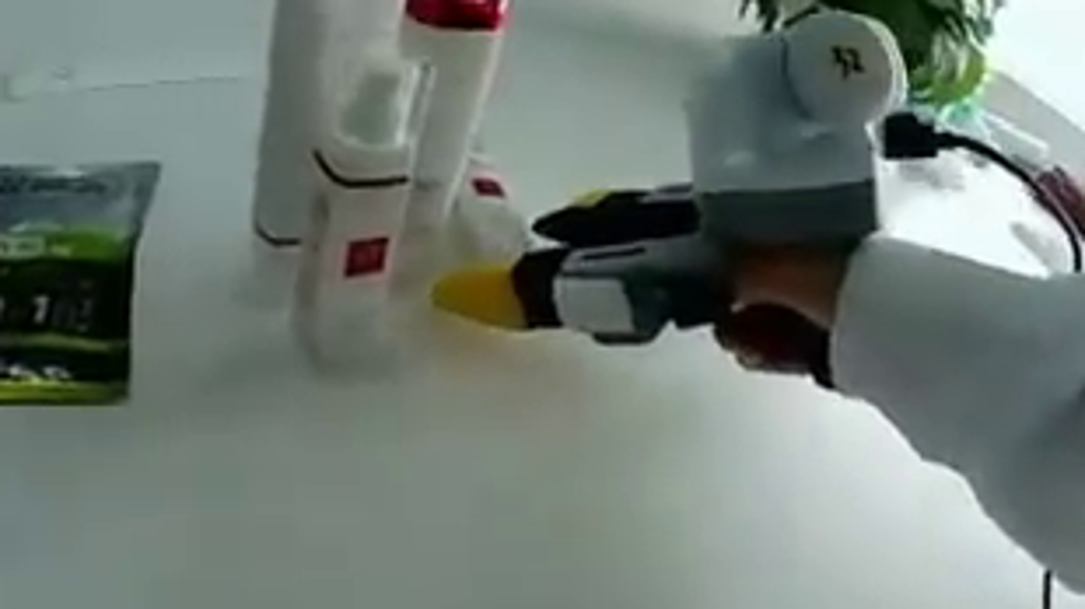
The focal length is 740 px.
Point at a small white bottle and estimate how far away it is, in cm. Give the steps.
Position in the image: (362, 194)
Endpoints: (312, 207), (403, 217)
Span in pixels = √((403 - 312)² + (217 - 207)²) = 92 px
Physical span ≈ 3.0 cm
Distance = focal length × physical span / span in pixels = 740 × 3.0 / 92 = 24.1 cm
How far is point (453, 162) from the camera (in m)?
0.302
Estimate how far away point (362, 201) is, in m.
0.228
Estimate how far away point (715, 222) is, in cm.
24.9
